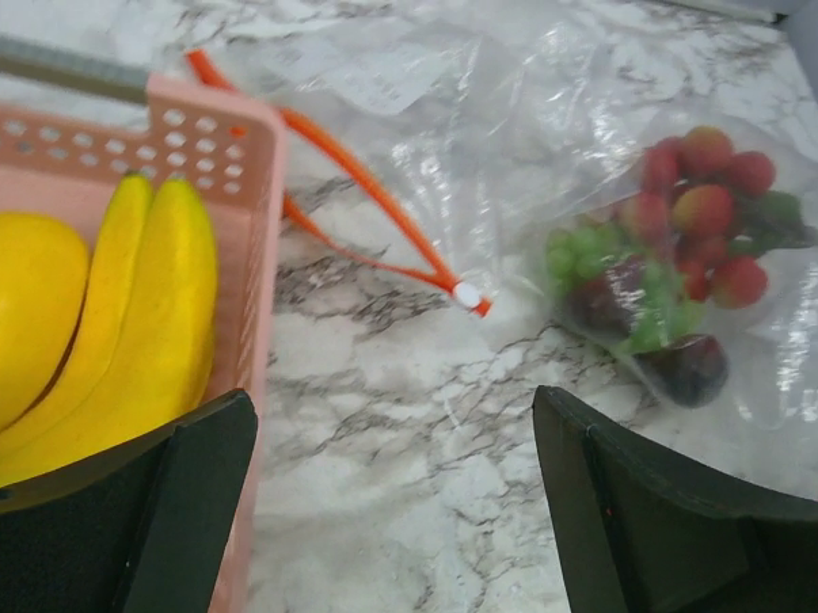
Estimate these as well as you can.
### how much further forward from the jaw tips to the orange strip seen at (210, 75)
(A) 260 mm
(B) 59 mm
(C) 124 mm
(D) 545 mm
(A)

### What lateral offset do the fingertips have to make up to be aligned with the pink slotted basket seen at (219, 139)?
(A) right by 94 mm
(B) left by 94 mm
(B)

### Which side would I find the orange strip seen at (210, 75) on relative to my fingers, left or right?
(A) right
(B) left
(B)

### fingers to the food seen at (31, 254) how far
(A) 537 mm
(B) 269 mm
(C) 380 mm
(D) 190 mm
(D)

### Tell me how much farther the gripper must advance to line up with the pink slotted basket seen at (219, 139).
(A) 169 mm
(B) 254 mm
(A)

